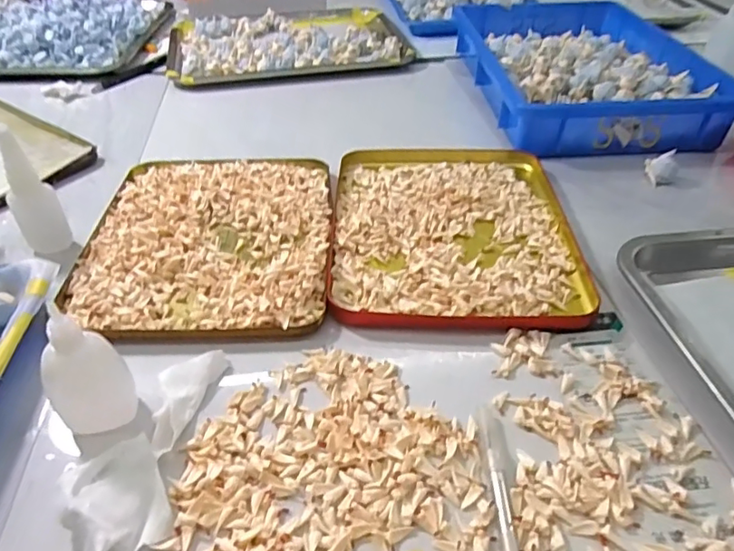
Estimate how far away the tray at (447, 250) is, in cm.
48.5
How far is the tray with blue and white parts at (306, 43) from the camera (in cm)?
83.1
